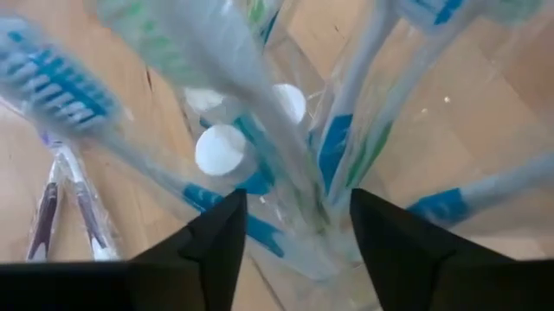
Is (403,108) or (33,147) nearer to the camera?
(403,108)

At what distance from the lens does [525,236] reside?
0.537 ft

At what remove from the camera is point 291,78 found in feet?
0.725

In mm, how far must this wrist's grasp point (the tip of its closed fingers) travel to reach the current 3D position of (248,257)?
104

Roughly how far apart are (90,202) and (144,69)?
124 mm

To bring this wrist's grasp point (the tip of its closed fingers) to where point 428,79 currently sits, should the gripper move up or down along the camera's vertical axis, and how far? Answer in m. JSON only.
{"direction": "up", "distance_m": 0.071}

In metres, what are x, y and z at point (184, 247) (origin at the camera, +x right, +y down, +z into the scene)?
(-0.020, 0.021, 0.062)

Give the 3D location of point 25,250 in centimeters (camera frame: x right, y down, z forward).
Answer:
(-21.2, 8.3, 23.6)

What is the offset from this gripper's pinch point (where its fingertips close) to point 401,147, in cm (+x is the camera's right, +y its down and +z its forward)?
(7.5, -2.3, 8.2)

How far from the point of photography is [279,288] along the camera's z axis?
184 mm

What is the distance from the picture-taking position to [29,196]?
24.9 cm

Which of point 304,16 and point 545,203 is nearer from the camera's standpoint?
point 545,203

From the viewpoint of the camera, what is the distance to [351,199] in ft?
0.350

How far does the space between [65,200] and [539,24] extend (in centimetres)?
38.6

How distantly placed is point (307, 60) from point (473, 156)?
0.441 ft

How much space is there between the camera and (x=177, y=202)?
216 mm

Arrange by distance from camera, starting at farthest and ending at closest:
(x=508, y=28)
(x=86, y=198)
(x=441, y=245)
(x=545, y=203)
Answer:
(x=86, y=198) → (x=508, y=28) → (x=545, y=203) → (x=441, y=245)

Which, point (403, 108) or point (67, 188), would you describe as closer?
point (403, 108)

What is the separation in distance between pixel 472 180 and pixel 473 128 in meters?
0.035

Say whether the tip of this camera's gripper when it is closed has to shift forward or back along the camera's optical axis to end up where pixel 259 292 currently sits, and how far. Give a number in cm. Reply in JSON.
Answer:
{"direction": "forward", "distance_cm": 7.7}

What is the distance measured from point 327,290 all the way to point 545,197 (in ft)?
0.467

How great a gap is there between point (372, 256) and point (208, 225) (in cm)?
5.2

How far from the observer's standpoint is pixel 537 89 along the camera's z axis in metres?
0.182

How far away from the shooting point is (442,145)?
18.6cm

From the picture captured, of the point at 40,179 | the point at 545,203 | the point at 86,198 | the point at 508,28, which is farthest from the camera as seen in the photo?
the point at 40,179

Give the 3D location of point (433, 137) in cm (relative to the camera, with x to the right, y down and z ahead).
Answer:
(10.6, -1.1, 18.8)

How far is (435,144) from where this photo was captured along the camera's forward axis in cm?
18.7
